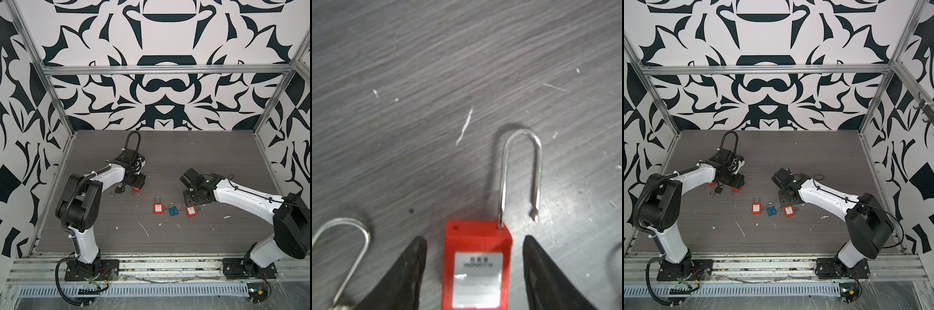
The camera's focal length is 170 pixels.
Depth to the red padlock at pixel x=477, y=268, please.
4.0 inches
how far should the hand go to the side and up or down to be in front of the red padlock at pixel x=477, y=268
0.1 inches to the right, 0.6 inches down
